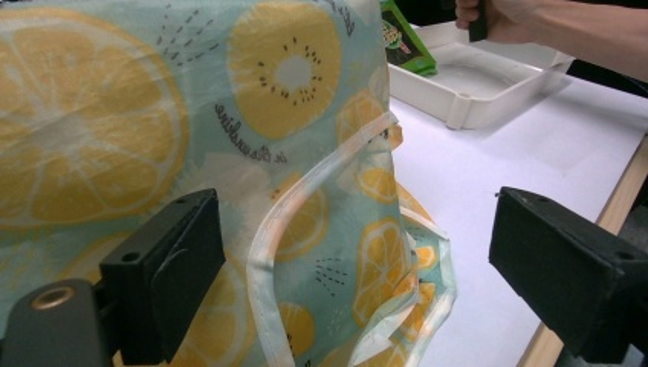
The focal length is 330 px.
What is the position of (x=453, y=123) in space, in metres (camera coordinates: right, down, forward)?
(0.137, -0.065, 0.352)

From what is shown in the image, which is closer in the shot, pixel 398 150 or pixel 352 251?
pixel 352 251

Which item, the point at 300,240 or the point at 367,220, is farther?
the point at 367,220

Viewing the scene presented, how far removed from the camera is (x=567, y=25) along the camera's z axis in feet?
1.25

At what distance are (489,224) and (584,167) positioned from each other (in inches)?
6.23

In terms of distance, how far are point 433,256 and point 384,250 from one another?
7.4cm

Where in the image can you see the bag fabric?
[228,153]

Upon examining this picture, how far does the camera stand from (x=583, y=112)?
425 mm

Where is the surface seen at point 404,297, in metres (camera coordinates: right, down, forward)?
(0.042, 0.060, 0.175)

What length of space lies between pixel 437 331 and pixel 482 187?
0.488 ft

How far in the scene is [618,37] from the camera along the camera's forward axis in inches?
14.04

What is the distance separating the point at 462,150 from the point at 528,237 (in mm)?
267

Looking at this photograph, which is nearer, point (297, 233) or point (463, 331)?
point (297, 233)

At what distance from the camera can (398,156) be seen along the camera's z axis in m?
0.31

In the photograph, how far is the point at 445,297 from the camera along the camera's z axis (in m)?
0.20

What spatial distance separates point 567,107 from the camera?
0.43 metres

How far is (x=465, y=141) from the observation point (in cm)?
34.1

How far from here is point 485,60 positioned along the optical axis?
545mm
